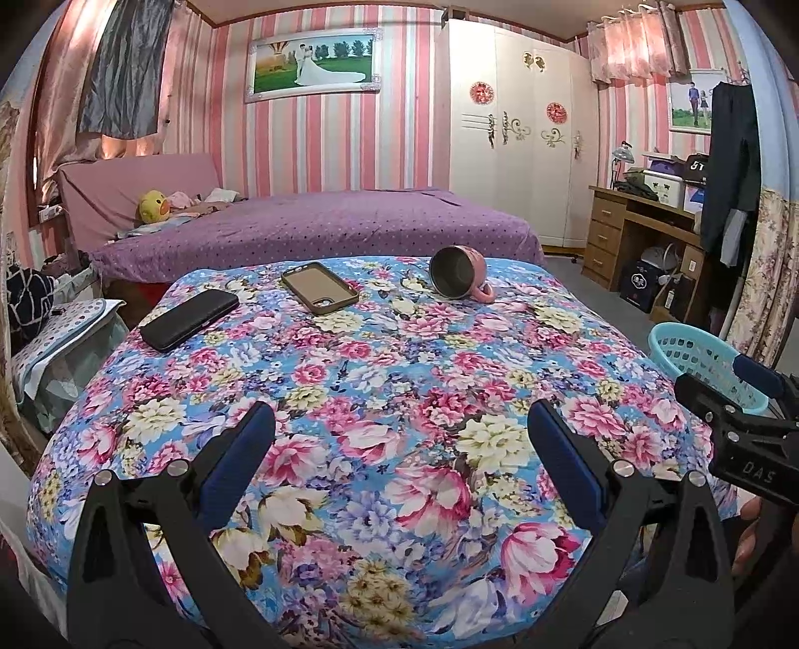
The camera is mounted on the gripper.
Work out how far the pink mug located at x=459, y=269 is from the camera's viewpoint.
447 mm.
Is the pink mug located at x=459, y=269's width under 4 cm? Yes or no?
No.
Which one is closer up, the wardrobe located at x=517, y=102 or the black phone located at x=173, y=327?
The black phone.
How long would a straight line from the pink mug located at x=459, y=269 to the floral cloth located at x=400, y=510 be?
351 mm.
